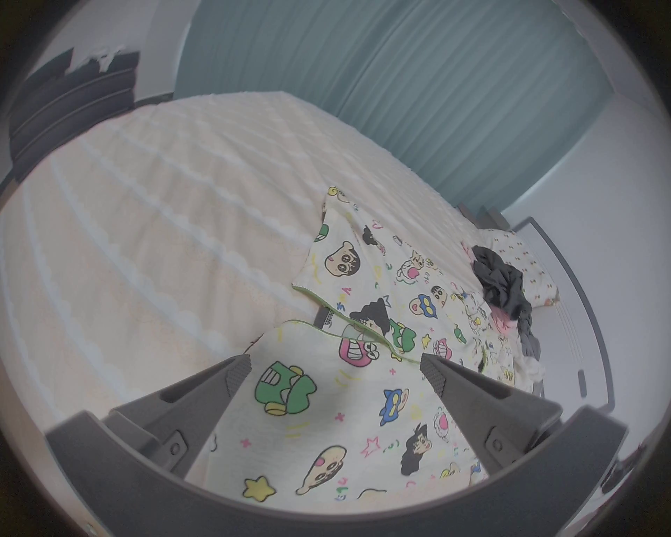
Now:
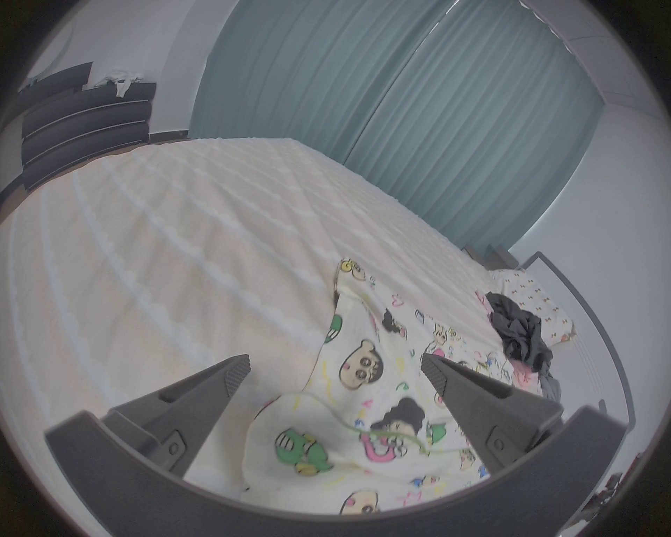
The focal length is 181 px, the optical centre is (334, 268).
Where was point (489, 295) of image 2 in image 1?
[474, 248]
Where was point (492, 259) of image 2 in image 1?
[484, 219]
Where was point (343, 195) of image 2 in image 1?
[334, 143]
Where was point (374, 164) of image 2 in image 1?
[368, 118]
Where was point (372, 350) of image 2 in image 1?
[351, 249]
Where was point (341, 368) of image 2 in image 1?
[326, 259]
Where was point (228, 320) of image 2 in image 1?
[236, 224]
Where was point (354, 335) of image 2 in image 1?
[338, 239]
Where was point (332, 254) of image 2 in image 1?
[321, 186]
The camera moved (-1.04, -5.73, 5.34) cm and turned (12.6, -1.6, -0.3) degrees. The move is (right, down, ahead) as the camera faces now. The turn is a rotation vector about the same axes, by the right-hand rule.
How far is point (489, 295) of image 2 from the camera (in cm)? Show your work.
Match in image 1: (474, 248)
Lens distortion: too large to triangulate
Depth: about 67.4 cm
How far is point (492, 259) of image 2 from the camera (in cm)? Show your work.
Match in image 1: (484, 219)
Lens distortion: too large to triangulate
Depth: about 135.0 cm
